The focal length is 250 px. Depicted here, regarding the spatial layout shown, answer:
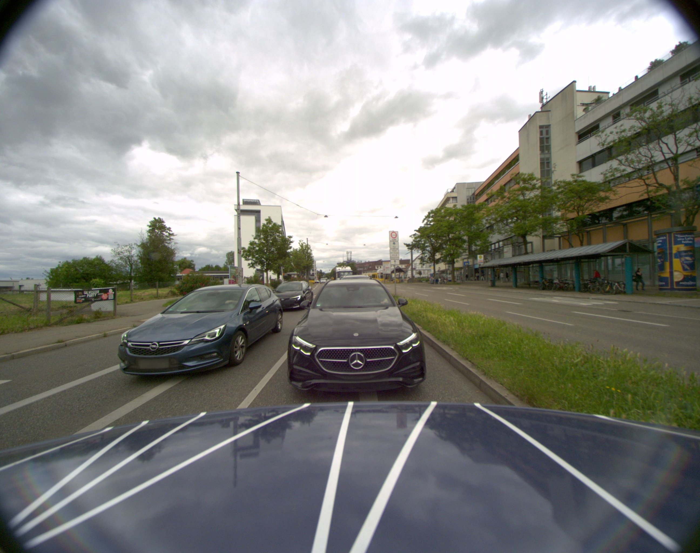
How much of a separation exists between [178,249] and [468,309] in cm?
5578

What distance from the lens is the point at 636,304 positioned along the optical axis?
13573 mm

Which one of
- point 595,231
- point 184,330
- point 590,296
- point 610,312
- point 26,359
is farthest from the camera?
point 595,231

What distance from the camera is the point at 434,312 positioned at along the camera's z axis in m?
9.13

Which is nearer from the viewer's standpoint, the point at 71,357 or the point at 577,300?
the point at 71,357

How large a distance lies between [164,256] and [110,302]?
46.5 metres

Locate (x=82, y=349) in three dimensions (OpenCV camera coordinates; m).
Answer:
(-7.03, 1.85, 6.43)

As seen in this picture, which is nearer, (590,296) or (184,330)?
(184,330)

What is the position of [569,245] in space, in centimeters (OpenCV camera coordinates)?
(2688, -423, 3033)

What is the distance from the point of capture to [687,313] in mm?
10773

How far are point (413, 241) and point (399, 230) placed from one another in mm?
27473

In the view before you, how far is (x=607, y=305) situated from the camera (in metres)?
13.8

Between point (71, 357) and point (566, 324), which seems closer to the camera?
point (71, 357)

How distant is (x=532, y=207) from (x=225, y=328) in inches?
1267

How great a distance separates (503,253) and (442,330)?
46507mm

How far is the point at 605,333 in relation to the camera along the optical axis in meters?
7.23

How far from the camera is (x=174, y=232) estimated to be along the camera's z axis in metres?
55.6

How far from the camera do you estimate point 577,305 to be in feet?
46.8

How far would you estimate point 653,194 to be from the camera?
18.9m

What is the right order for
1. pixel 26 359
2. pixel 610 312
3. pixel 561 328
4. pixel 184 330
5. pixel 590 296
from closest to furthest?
pixel 184 330
pixel 26 359
pixel 561 328
pixel 610 312
pixel 590 296

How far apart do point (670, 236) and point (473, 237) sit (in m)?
21.3

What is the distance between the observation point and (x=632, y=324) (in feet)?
28.3

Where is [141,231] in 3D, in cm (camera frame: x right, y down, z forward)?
(-3956, -900, 4638)
